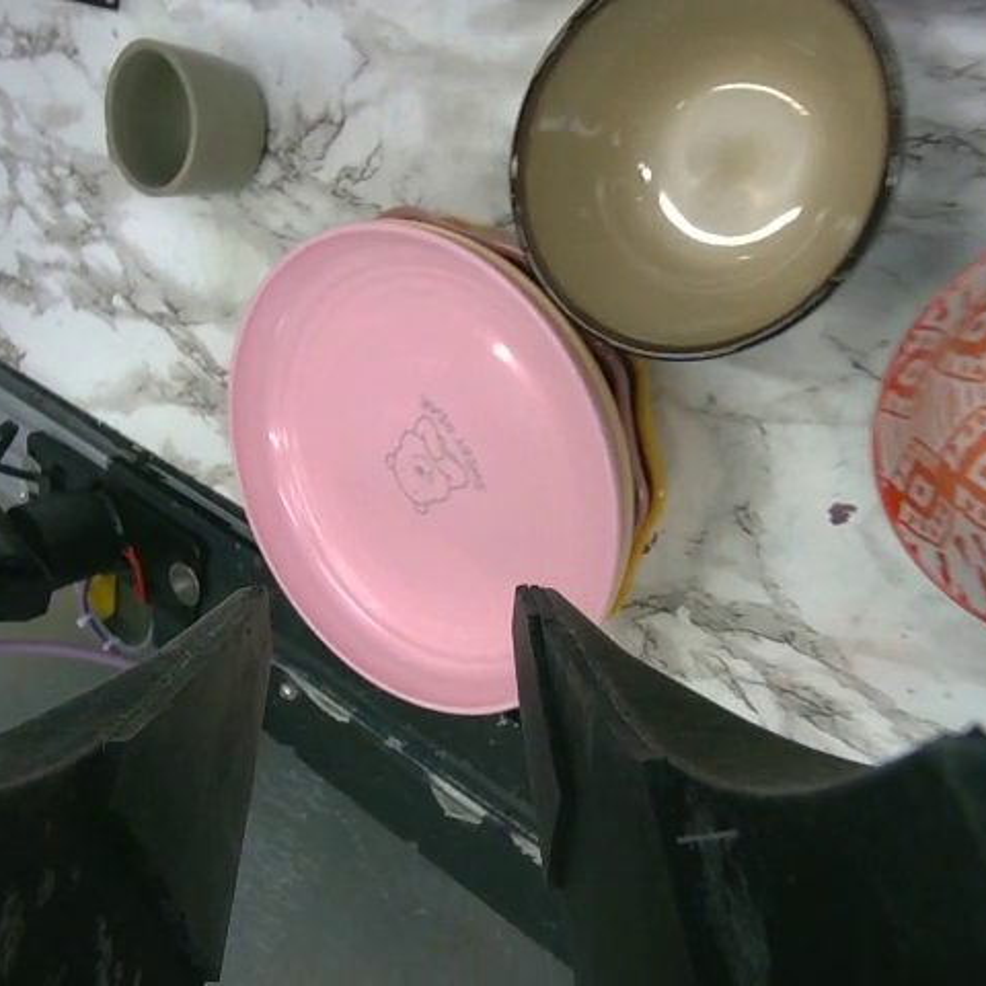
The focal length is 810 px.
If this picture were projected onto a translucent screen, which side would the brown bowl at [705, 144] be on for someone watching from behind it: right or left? left
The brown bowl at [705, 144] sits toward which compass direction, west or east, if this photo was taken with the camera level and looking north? east
